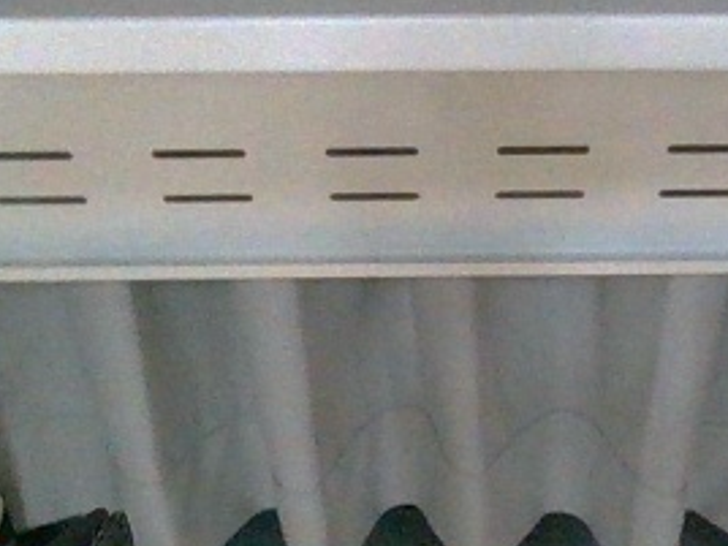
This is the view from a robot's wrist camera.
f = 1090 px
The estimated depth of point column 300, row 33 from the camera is 14.9 in.
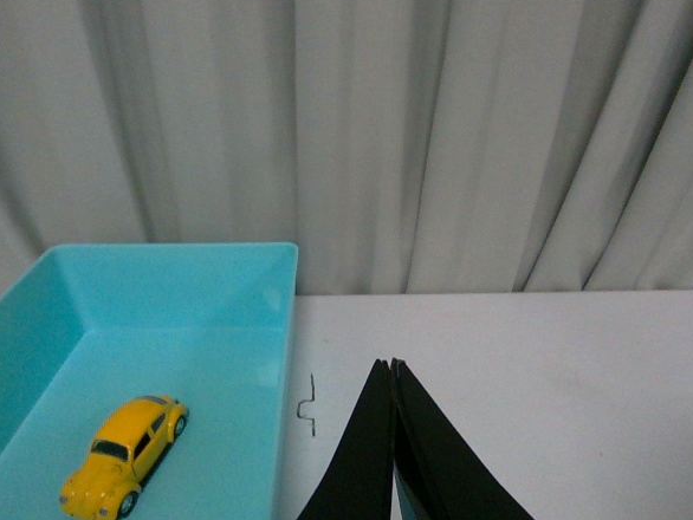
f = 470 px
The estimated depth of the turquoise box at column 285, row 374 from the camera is 12.7 in.
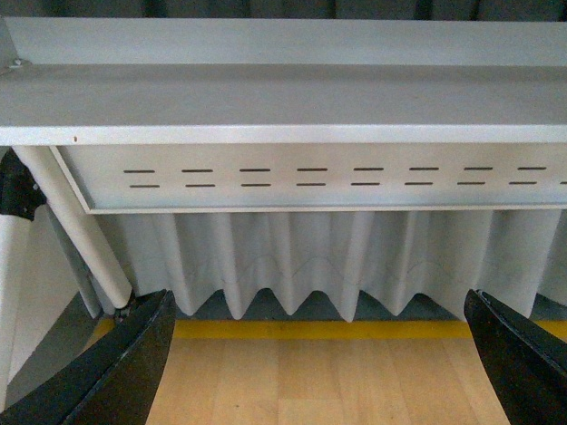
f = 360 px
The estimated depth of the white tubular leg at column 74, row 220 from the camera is 22.1 in.
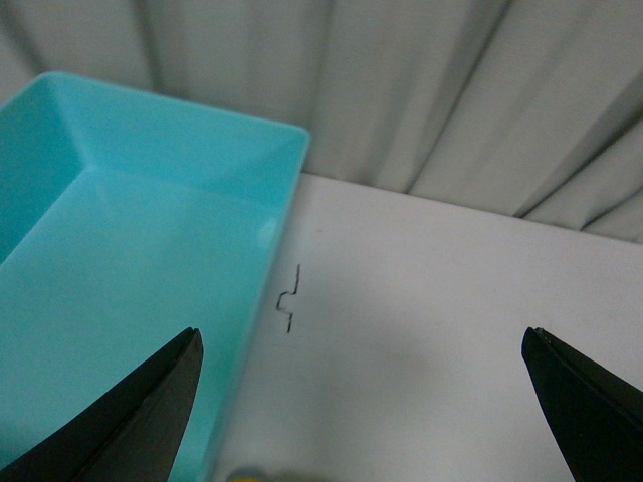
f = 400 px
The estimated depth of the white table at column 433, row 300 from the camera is 15.3 in.
